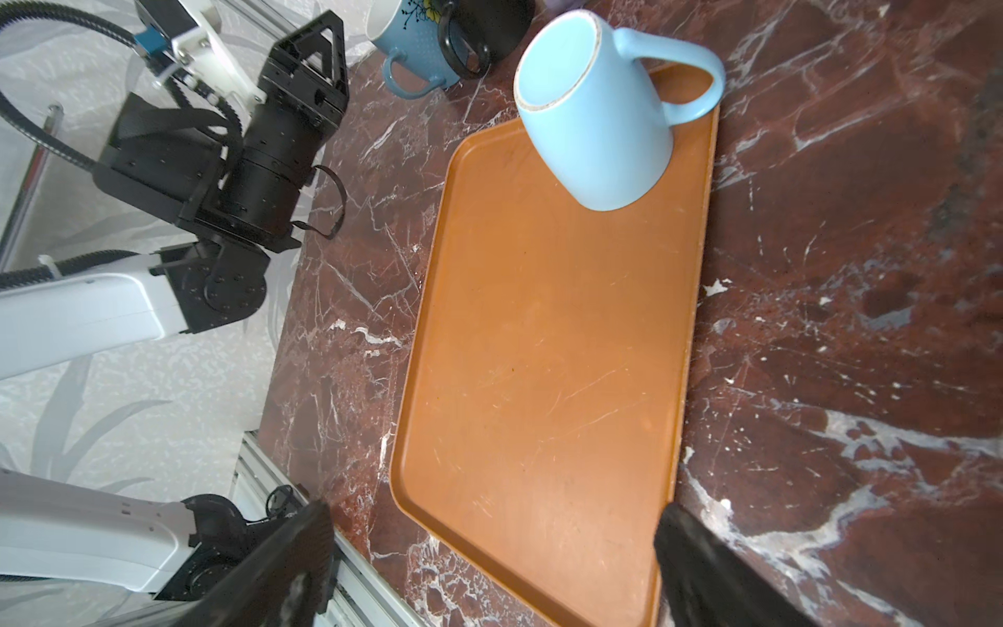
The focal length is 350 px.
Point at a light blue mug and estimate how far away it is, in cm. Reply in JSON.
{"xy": [597, 108], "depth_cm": 20.0}
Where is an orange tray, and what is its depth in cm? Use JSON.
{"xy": [543, 352], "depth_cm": 29.4}
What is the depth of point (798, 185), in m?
0.208
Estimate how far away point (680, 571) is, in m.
0.082
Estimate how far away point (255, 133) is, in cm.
30.7
